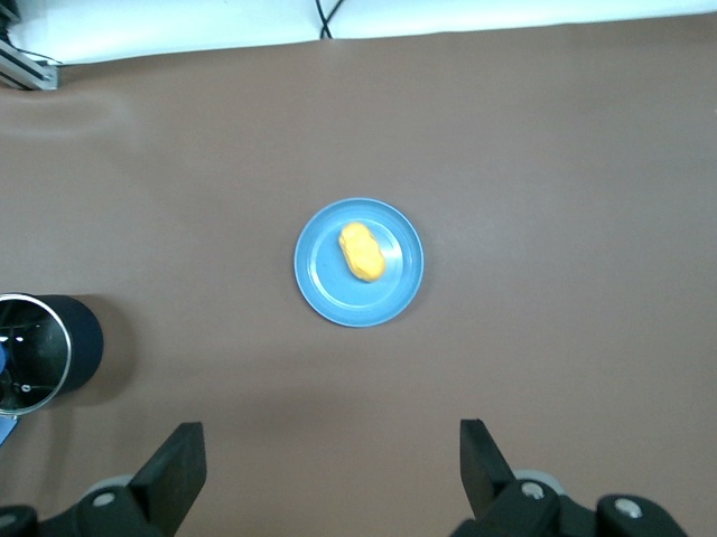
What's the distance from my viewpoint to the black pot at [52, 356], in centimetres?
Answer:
Approx. 66.2 centimetres.
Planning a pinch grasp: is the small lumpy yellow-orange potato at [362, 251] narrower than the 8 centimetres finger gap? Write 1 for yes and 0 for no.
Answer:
1
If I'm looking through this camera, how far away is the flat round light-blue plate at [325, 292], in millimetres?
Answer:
Approx. 675 millimetres.
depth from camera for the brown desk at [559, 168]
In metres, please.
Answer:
Approx. 0.683 metres.
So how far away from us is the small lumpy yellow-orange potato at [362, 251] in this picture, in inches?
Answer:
Approx. 24.9 inches.
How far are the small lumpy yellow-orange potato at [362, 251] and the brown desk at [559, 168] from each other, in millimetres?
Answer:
Approx. 343 millimetres.
